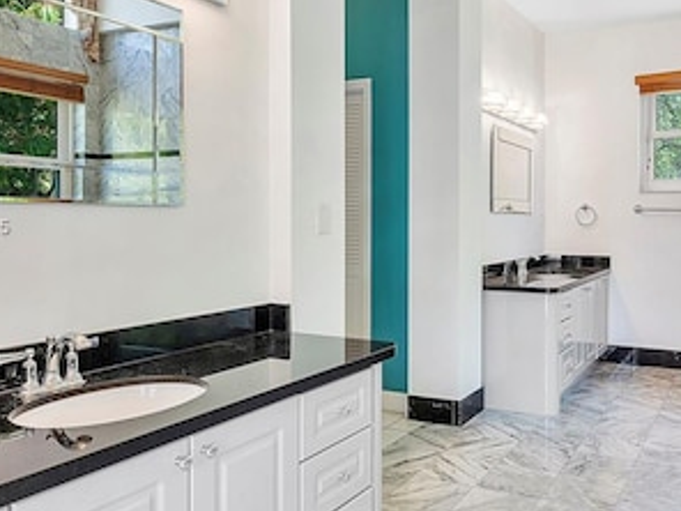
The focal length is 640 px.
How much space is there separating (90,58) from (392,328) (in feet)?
8.45

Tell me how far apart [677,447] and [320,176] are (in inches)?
96.7

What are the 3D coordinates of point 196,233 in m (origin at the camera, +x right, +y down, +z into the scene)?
(-0.45, -0.08, 2.19)

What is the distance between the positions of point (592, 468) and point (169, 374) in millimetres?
2247

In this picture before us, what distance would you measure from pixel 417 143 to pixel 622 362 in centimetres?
283

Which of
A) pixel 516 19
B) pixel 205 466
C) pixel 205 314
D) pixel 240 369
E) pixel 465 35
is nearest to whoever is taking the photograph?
pixel 205 466

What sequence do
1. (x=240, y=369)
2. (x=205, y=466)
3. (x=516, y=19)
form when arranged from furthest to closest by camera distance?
(x=516, y=19)
(x=240, y=369)
(x=205, y=466)

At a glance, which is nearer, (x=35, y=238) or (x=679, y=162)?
(x=35, y=238)

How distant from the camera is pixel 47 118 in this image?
5.92 ft

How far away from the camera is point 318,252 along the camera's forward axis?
2.52 metres

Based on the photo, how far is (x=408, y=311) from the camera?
12.9 ft

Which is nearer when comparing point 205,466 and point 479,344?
point 205,466

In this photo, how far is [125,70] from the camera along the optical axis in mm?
1968

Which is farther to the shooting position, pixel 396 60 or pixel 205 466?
pixel 396 60

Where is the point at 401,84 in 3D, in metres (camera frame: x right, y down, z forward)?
(0.40, -1.06, 3.89)

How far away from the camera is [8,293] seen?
5.61 ft

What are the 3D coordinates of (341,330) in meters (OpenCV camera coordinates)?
(0.03, 0.30, 2.64)

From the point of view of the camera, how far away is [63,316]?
183cm

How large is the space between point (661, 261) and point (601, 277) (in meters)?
0.54

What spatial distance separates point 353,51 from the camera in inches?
160

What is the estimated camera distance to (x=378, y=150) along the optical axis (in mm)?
4012

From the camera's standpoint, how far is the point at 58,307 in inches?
71.6

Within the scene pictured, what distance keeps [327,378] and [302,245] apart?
29.3 inches
